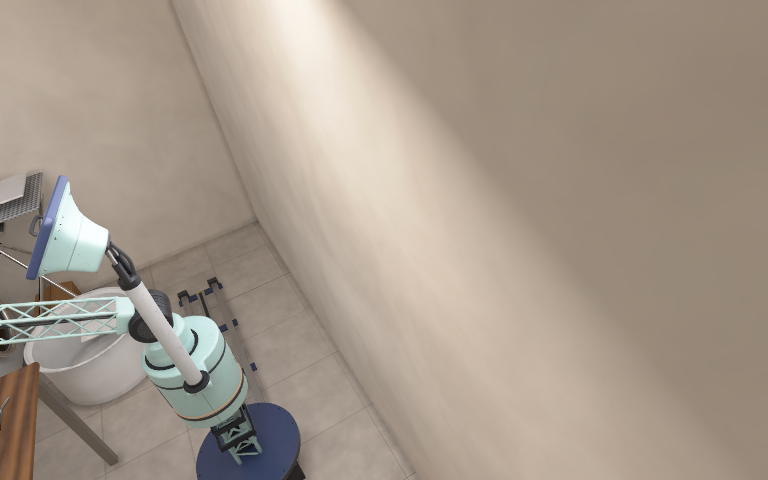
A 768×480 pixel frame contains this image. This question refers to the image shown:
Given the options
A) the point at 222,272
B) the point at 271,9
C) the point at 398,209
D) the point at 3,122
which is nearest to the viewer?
the point at 398,209

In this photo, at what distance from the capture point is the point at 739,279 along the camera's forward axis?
404 millimetres

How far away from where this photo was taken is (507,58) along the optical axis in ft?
1.779

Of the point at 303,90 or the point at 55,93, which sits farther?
the point at 55,93

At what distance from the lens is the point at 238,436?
2.128 meters

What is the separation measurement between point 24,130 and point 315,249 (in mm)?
2321

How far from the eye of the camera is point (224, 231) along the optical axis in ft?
13.666

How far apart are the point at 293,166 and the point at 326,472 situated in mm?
1534

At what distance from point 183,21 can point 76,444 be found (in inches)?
102.69

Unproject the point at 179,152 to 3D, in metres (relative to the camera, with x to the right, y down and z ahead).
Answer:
(-1.547, -0.662, 3.658)

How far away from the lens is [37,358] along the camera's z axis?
2.905 metres

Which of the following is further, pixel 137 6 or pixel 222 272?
pixel 222 272

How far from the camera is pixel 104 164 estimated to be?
344.8 centimetres

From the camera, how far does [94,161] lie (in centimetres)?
340.8

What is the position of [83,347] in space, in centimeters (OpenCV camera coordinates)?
(-205.3, 73.4, 330.4)

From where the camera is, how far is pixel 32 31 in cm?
289.7

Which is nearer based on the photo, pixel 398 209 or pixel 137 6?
pixel 398 209

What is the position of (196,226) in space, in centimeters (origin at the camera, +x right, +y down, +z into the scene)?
(-155.8, -11.2, 401.9)

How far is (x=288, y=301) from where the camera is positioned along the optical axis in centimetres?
339.8

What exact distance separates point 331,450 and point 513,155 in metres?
2.266

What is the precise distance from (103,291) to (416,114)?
123.45 inches

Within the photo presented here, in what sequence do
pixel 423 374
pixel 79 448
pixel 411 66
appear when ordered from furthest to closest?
pixel 79 448
pixel 423 374
pixel 411 66

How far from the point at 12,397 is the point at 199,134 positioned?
219.4cm
